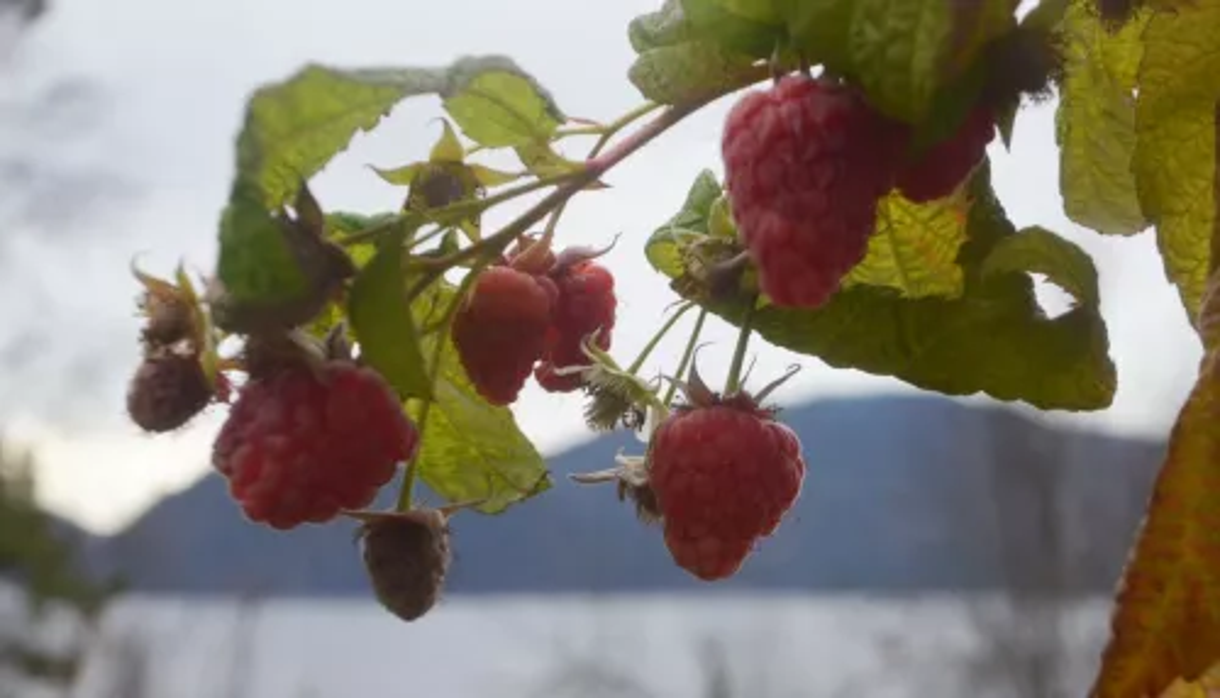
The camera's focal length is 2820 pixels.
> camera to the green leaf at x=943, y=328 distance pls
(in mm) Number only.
329
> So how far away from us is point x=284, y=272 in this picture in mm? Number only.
277
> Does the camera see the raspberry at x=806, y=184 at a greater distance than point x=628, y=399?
no
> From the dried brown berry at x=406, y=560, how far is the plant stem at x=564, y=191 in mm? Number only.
46
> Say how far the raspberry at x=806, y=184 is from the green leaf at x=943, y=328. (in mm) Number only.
50
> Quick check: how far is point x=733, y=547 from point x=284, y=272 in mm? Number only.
74
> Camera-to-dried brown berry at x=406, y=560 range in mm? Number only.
321
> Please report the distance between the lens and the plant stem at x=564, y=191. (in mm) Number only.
312
